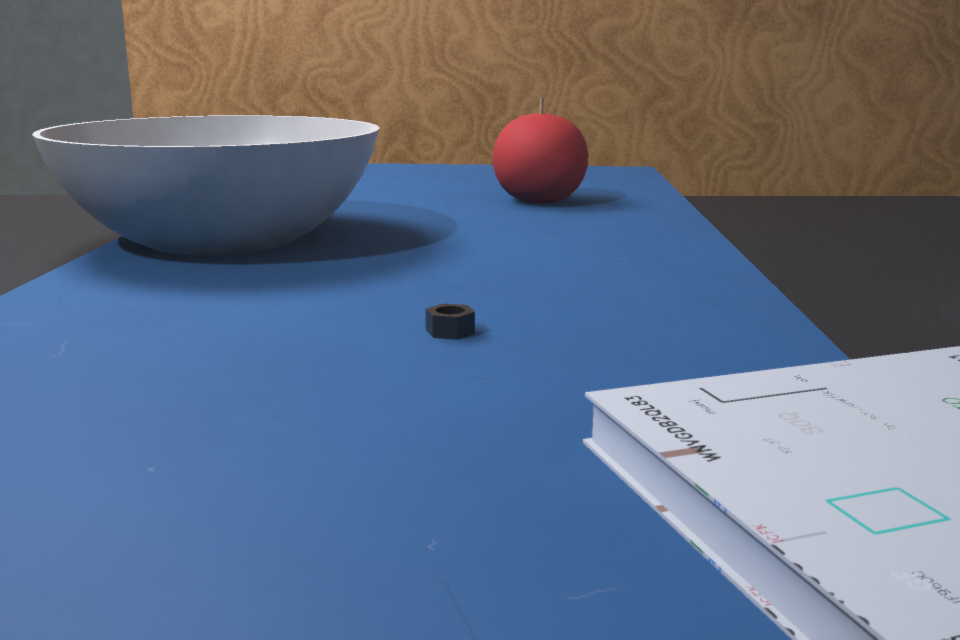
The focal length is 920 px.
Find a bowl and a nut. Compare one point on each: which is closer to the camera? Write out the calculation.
Bowl: pixel (209, 180), depth ≈ 40.4 cm
Nut: pixel (450, 321), depth ≈ 32.8 cm
Comparison: 32.8 < 40.4
Answer: nut
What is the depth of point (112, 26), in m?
3.698
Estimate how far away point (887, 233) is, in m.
0.526
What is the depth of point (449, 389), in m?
0.283
